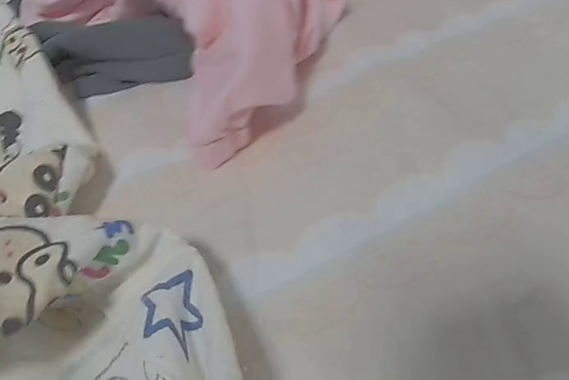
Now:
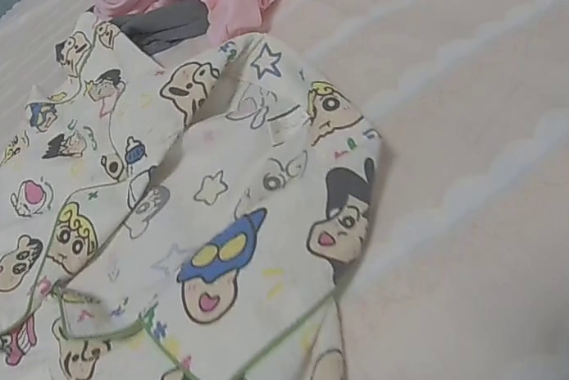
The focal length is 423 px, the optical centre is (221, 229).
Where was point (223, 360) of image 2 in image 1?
out of view
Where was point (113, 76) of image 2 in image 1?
[9, 126]
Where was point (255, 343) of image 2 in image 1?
out of view
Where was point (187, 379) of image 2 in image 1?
out of view
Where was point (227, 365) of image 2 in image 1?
out of view
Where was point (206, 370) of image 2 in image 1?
out of view
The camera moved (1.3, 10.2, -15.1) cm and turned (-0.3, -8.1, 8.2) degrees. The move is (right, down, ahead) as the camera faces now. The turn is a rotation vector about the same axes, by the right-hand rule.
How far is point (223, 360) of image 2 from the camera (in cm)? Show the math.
Same point in image 1: out of view, so can't triangulate
Depth by eye ≈ 16.4 cm
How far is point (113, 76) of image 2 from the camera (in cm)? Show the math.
Same point in image 1: (9, 126)
Lens distortion: too large to triangulate
Depth by eye ≈ 38.2 cm
